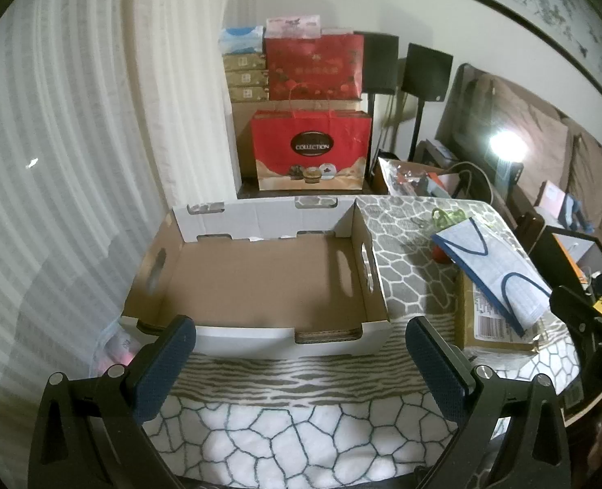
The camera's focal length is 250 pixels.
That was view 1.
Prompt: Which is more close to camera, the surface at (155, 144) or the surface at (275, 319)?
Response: surface at (275, 319)

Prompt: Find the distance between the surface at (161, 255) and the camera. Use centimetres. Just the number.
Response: 29.5

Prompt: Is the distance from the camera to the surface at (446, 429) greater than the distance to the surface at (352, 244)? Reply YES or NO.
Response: NO

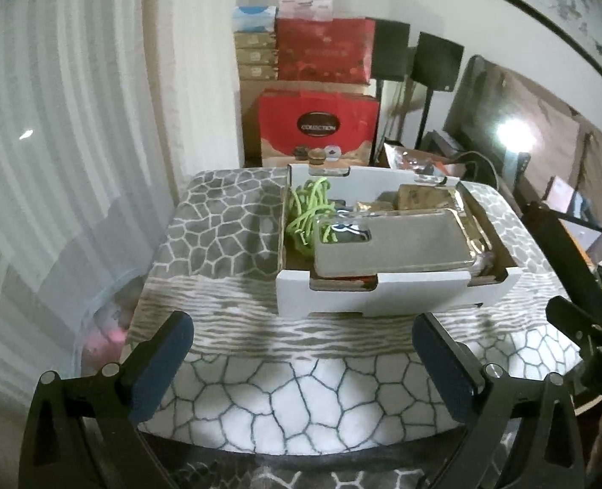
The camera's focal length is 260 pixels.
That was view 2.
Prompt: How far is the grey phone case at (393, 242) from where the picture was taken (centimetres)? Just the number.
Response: 24.8

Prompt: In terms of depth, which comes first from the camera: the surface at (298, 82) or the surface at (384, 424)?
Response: surface at (384, 424)

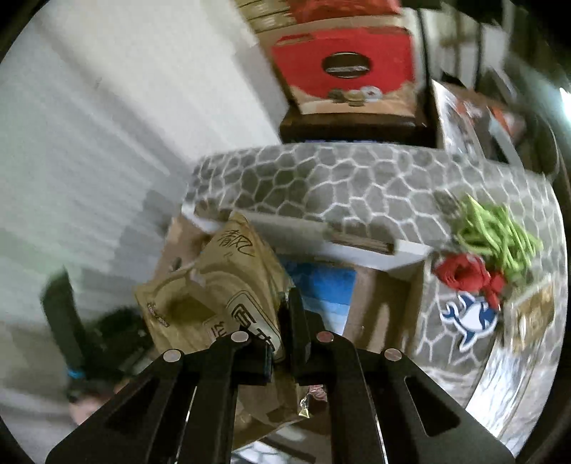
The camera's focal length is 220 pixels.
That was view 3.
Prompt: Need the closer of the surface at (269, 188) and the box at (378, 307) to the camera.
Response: box at (378, 307)

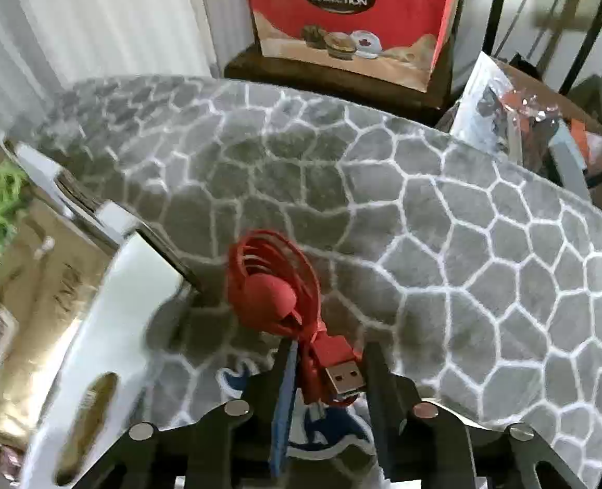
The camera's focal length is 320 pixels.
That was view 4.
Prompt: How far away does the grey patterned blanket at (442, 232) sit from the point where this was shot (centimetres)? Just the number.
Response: 16.0

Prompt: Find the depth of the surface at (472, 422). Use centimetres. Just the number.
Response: 11.3

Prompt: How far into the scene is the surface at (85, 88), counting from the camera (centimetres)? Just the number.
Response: 28.7

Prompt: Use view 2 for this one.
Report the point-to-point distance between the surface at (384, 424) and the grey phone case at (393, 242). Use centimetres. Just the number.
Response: 16.9

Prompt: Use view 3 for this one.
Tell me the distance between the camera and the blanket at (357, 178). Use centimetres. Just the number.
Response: 23.3

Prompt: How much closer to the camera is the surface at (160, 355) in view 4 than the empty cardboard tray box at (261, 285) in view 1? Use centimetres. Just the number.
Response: 15.2

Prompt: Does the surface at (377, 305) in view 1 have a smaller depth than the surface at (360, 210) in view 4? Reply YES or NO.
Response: NO

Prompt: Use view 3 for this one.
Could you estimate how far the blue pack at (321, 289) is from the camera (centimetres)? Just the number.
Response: 20.1

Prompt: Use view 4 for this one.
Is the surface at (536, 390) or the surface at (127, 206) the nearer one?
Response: surface at (536, 390)

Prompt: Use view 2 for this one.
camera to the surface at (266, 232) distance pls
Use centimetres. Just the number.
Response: 32.7

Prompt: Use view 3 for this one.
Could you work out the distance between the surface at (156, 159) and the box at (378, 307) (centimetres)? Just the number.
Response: 44.6

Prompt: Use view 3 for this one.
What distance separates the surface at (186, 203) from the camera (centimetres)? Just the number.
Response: 33.7

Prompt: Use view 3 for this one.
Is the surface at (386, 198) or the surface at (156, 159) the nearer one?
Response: surface at (386, 198)

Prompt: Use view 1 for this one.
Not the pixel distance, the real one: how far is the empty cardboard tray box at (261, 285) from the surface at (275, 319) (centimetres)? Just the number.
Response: 4.9

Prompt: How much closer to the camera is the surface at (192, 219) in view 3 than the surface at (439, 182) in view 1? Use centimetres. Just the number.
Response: 53.8

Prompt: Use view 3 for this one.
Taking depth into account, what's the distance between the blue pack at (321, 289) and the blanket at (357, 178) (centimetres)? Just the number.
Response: 12.9

